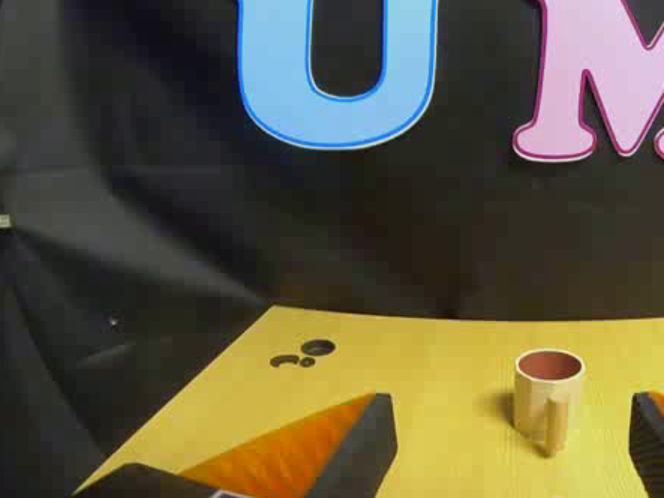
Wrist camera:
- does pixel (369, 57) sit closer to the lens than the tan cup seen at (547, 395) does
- nope
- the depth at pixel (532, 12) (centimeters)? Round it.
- It's about 51 centimeters away.
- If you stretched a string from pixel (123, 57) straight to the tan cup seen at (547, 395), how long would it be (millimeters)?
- ~820 millimeters
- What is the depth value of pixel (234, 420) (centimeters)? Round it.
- About 56 centimeters from the camera.
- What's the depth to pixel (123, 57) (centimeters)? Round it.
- Maybe 70 centimeters.
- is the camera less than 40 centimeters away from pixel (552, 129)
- nope
